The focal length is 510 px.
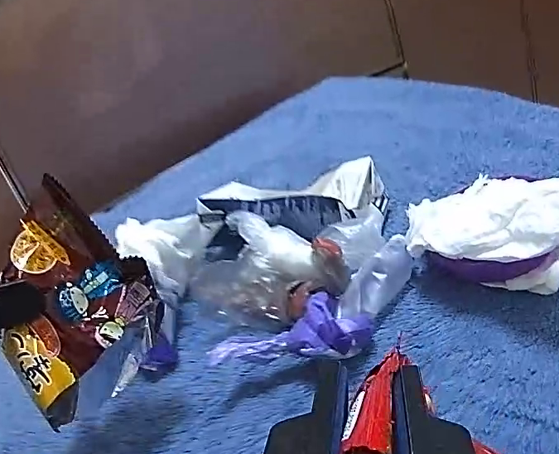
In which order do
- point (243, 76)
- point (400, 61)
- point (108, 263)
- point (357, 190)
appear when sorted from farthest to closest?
point (400, 61) > point (243, 76) > point (357, 190) > point (108, 263)

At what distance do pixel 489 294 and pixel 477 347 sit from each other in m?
0.038

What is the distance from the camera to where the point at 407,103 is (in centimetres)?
49.8

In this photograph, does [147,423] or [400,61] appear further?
[400,61]

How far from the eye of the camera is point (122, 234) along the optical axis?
0.352 m

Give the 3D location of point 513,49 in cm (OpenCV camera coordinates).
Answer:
(42.1, -33.7, 83.7)

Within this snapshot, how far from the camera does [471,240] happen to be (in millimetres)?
239

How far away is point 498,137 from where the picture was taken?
15.36 inches

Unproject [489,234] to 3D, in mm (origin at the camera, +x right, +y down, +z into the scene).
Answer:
(101, 3, 233)

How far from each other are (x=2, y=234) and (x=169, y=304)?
15.72 inches

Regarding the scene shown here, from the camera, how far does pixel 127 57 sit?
59.4 cm

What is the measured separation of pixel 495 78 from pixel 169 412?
82.3 centimetres

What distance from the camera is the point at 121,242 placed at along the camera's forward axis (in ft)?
1.146

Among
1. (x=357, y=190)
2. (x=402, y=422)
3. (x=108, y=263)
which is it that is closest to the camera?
(x=402, y=422)

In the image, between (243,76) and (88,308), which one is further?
(243,76)

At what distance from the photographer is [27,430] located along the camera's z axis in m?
0.301

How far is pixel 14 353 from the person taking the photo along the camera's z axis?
0.220 m

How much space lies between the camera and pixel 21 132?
57.2cm

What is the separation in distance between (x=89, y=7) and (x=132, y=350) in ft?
1.549

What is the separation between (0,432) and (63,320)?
0.165m

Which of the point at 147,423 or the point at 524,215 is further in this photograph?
the point at 147,423

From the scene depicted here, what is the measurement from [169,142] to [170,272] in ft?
1.169

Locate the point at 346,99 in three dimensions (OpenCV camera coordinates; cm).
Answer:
(7.3, -14.4, 56.2)
